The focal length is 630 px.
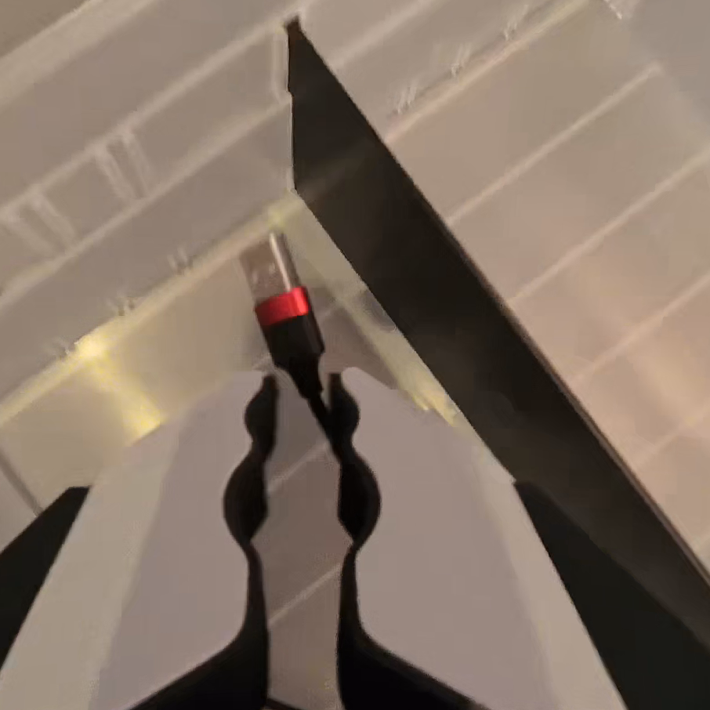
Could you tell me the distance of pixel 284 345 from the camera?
0.479ft

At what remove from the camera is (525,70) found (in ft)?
0.767

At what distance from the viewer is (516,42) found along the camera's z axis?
0.769 ft

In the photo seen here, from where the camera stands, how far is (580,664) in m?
0.068

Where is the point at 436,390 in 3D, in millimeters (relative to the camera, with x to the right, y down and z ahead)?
(27, 14, 214)

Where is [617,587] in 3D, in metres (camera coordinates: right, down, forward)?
(0.033, 0.030, 0.079)

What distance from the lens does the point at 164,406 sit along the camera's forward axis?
20.0 cm

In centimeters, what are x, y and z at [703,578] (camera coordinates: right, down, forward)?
(7.6, 5.0, 14.0)

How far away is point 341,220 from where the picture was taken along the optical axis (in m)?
0.195

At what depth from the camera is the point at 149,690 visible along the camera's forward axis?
6.2 centimetres

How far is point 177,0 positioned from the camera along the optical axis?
118mm

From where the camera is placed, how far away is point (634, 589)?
7.9cm
